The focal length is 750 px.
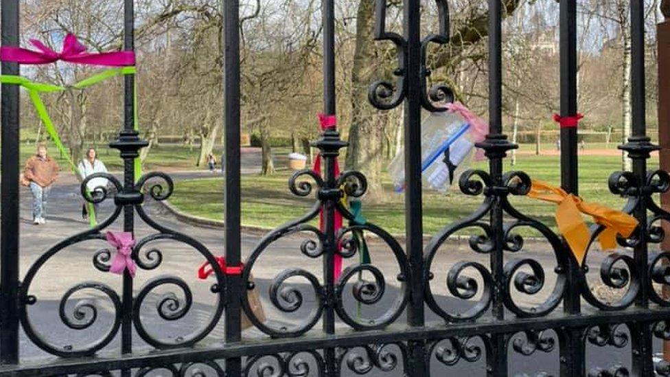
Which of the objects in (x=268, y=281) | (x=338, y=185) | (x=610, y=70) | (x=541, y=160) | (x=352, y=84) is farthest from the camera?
(x=541, y=160)

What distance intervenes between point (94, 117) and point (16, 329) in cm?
2019

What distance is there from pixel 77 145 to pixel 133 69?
603cm

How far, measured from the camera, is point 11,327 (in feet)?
5.57

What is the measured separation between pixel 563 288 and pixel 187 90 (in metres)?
17.4

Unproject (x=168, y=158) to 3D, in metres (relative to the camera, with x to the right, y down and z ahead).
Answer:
(-13.19, -2.39, 59.06)

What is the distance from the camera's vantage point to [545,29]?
1580cm

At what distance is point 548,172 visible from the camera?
3466 cm

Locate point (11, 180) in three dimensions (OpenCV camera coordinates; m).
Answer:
(-0.75, -0.02, 1.72)

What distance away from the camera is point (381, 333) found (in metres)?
1.94

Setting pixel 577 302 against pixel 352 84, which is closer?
pixel 577 302

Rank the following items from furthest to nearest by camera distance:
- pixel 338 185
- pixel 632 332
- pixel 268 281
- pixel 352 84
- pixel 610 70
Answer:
pixel 610 70, pixel 352 84, pixel 268 281, pixel 632 332, pixel 338 185

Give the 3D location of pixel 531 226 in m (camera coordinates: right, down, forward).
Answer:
(0.57, 0.11, 2.17)

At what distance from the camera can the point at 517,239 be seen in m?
2.11

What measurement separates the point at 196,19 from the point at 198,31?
57 centimetres

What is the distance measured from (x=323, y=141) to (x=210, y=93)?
16.8 m

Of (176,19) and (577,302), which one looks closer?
(577,302)

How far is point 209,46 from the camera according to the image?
1798cm

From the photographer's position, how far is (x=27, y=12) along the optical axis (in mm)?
10680

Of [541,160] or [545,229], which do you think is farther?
[541,160]

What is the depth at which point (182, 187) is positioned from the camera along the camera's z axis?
1287 inches

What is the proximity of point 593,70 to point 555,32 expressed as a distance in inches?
391

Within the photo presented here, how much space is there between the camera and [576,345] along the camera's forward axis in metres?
2.18
